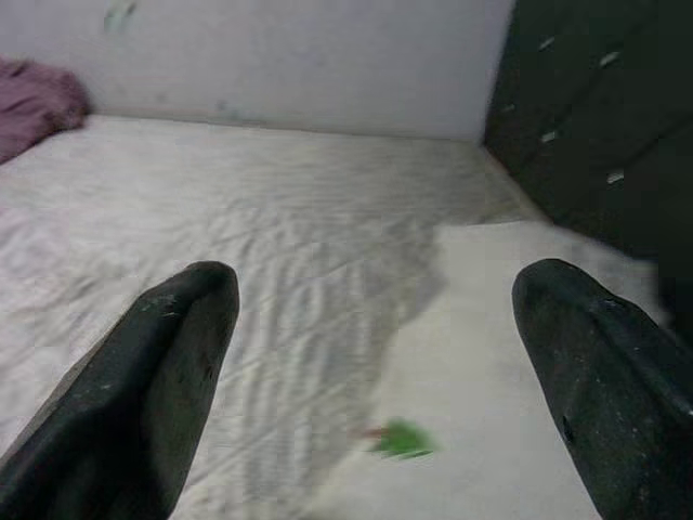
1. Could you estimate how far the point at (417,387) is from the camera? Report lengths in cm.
39.7cm.
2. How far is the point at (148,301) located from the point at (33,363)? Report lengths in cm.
60.6cm.
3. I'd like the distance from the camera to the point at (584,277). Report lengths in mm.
85mm.
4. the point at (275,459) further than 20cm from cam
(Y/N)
Y.
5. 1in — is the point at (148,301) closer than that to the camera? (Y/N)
N.
